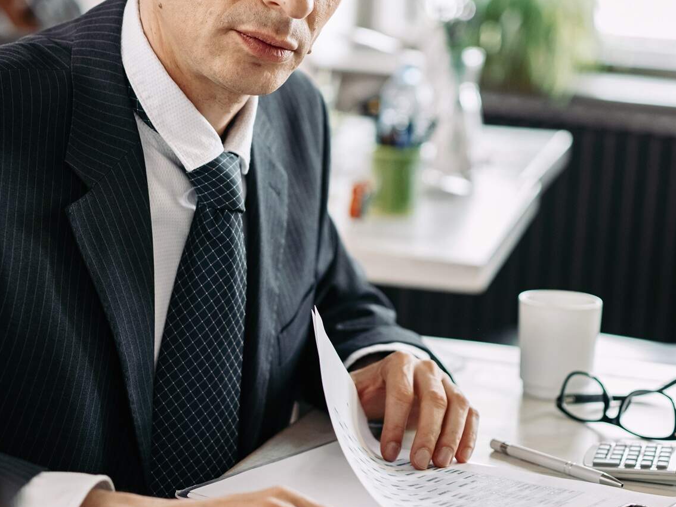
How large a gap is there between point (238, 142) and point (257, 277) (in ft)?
0.53

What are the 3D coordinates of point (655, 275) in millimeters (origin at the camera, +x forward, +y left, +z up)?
(4328, -1127, -78)

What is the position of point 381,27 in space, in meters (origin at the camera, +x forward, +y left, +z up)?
(5.03, -0.18, 0.95)

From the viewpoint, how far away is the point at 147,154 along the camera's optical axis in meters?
1.30

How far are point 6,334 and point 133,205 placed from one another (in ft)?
0.60

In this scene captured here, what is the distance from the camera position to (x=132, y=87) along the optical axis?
1313mm

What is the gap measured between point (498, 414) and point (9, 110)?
677mm

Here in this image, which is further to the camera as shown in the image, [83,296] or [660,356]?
[660,356]

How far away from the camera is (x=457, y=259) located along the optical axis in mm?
2320

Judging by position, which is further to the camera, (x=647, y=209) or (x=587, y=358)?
(x=647, y=209)

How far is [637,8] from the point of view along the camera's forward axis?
15.3 feet

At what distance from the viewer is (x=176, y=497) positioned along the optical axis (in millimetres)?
1223

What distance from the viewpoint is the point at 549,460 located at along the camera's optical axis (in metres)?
1.26

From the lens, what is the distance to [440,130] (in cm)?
303

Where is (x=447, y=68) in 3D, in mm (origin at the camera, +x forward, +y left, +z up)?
(3032, -275, 467)

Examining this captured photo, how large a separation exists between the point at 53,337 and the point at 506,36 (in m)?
3.45

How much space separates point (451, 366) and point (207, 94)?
0.52 m

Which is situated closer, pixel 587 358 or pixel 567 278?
pixel 587 358

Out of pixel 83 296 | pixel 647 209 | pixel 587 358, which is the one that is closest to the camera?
pixel 83 296

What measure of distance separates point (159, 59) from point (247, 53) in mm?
119

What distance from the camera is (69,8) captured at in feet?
13.1

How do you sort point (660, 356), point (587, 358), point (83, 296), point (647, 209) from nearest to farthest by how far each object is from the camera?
point (83, 296) → point (587, 358) → point (660, 356) → point (647, 209)

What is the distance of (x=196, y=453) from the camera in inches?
50.5
